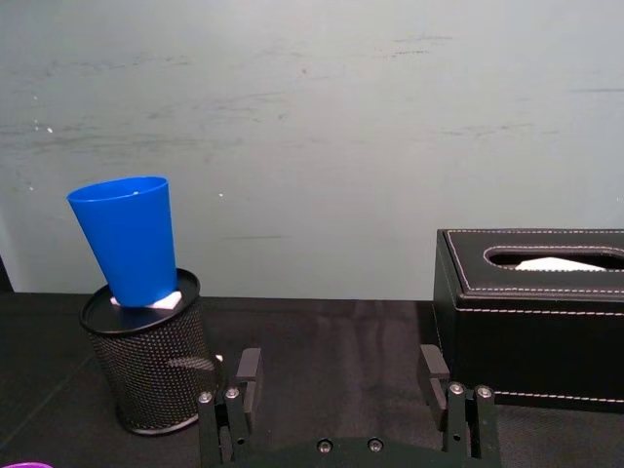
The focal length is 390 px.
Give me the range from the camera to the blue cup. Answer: 0.241 m
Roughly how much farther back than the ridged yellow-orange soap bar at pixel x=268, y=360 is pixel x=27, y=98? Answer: No ridged yellow-orange soap bar visible
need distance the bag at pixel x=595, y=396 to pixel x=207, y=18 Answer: Bag not found
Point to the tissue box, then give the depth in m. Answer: x=531, y=317, 0.261 m
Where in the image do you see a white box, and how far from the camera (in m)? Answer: Can't see any white box
